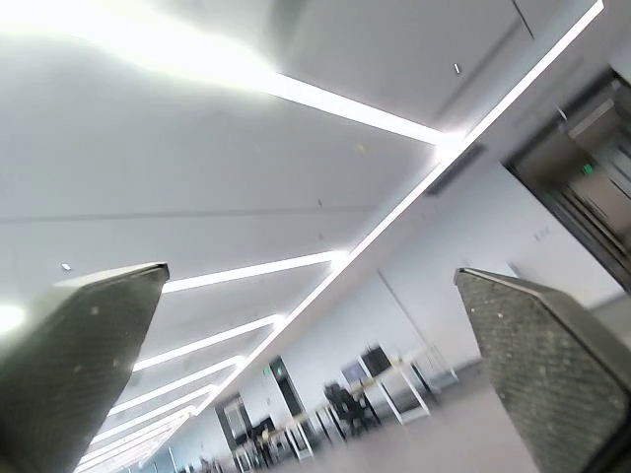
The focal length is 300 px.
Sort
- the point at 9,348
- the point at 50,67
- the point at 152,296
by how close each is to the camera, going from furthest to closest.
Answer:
the point at 50,67
the point at 152,296
the point at 9,348

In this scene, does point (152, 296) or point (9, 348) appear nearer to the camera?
point (9, 348)

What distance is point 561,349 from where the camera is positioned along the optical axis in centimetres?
6.2

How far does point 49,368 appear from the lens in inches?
2.48

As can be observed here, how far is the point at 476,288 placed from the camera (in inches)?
3.39

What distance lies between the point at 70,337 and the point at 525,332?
0.341ft

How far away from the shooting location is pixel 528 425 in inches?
2.94

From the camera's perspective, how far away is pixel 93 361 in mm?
72

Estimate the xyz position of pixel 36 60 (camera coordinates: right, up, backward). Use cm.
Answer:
(-115.5, 79.2, -120.6)

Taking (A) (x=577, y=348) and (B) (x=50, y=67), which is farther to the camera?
(B) (x=50, y=67)

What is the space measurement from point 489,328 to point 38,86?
1.884 m

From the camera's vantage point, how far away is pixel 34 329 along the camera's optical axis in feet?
0.200

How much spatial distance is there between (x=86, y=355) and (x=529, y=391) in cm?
10.6

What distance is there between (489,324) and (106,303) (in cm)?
9.9

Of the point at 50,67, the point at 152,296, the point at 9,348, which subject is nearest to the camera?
the point at 9,348

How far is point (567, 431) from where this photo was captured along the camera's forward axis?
0.209 ft

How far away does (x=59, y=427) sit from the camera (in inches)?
2.57

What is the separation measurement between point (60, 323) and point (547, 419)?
111mm

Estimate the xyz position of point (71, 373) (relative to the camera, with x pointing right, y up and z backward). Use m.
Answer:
(-0.055, -0.028, -0.067)

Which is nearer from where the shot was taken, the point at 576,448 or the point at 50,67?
the point at 576,448

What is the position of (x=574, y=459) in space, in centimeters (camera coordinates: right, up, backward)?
(5.5, -4.4, -6.2)

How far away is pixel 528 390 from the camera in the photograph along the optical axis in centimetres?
7.2
